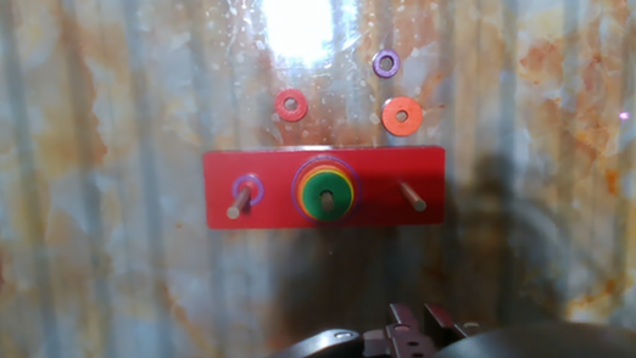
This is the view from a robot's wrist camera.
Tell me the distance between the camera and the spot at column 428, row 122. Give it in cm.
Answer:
41.4 cm
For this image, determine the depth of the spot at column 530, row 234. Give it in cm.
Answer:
43.0 cm
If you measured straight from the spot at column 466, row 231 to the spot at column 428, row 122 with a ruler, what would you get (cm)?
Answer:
9.2 cm
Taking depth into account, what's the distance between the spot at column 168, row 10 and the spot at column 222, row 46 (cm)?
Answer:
4.5 cm
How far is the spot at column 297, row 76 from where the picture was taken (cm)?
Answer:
40.8 cm
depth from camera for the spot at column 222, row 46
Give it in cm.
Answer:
40.5 cm
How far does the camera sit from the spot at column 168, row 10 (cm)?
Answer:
40.0 cm
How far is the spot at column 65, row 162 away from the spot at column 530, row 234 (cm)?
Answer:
36.1 cm
